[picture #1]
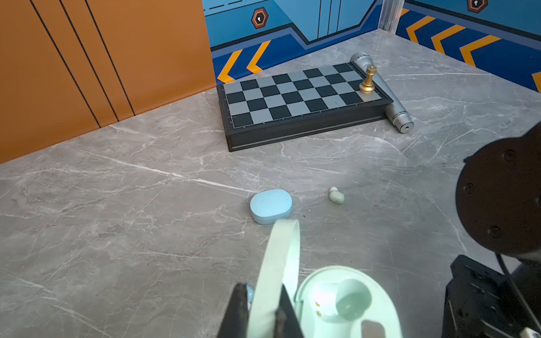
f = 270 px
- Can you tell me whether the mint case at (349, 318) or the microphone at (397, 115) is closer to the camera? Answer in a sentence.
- Of the mint case at (349, 318) and the microphone at (397, 115), the lower depth value goes to the mint case.
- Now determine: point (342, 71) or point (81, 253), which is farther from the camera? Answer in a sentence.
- Of point (342, 71) and point (81, 253), the camera is farther from point (342, 71).
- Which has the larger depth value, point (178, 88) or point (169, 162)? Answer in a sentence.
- Between point (169, 162) and point (178, 88), the one that lies farther from the camera is point (178, 88).
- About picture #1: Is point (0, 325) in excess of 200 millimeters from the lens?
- Yep.
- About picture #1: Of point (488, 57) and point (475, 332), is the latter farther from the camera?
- Nope.
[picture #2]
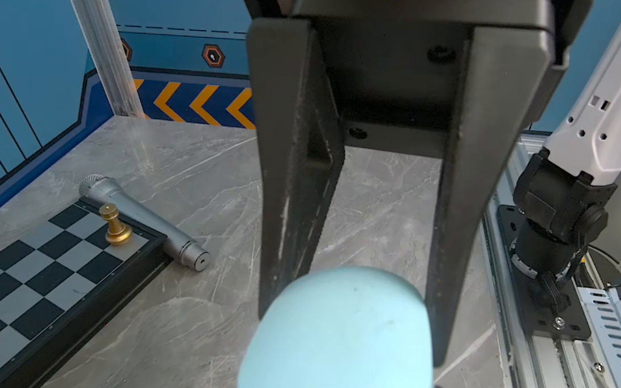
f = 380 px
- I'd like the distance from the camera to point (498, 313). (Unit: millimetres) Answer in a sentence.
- From where the picture was taken, point (498, 313) is about 424 millimeters away.
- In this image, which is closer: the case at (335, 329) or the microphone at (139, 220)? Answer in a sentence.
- Checking the case at (335, 329) against the microphone at (139, 220), the one with less depth is the case.
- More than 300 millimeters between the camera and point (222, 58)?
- Yep.
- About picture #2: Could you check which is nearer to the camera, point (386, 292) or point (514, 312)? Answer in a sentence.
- Of point (386, 292) and point (514, 312), the shallower in depth is point (386, 292).
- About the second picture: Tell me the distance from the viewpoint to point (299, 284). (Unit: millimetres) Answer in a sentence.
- Seen from the camera, point (299, 284) lies at a depth of 101 millimeters.
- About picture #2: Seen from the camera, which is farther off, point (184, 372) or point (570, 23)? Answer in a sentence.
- Of point (184, 372) and point (570, 23), the one with the larger depth is point (184, 372).
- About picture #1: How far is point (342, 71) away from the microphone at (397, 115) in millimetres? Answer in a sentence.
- The segment joining point (342, 71) and the microphone at (397, 115) has a length of 157 millimeters.
